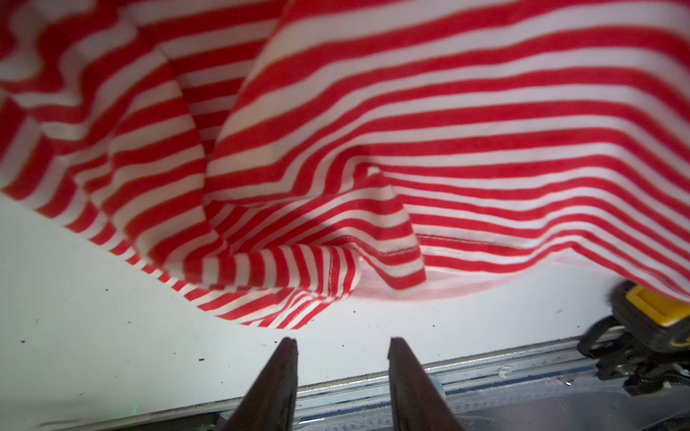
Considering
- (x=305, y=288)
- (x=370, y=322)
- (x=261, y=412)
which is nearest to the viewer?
(x=261, y=412)

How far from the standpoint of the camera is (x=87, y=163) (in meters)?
0.073

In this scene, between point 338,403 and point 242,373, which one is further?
point 338,403

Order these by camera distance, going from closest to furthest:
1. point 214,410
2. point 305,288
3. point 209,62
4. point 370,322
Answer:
point 209,62
point 305,288
point 370,322
point 214,410

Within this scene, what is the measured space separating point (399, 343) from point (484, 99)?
3.33 inches

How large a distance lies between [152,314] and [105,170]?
0.451ft

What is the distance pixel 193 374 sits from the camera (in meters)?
0.219

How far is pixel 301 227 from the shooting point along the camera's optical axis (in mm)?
110

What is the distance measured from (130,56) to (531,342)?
32.7 centimetres

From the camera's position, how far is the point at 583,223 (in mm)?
112

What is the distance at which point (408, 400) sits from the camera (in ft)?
0.227

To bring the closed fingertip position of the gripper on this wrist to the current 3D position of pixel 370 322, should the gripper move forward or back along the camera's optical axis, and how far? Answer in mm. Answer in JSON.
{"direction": "forward", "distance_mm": 97}

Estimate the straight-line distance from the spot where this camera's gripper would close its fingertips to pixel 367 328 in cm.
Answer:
10.9

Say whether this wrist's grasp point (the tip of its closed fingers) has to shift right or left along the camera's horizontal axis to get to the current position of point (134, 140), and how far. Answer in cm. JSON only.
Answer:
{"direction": "left", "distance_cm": 6.4}

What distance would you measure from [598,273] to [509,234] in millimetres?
127

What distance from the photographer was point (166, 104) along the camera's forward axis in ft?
0.255

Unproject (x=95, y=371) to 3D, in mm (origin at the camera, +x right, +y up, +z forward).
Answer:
(-214, -126, 206)

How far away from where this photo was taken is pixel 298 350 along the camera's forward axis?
0.207 metres

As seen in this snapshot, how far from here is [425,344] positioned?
21.7cm

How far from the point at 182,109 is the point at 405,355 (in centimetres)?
10.7

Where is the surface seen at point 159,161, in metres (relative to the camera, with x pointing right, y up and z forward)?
(-0.059, 0.016, 0.077)

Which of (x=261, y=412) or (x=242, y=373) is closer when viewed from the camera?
(x=261, y=412)

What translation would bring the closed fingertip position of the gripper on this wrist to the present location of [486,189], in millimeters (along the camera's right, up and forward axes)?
(60, 61, 7)

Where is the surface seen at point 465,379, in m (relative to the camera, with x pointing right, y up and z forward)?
(0.130, -0.164, 0.256)

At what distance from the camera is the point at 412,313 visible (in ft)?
0.618

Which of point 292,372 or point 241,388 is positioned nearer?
point 292,372

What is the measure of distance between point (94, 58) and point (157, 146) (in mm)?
25
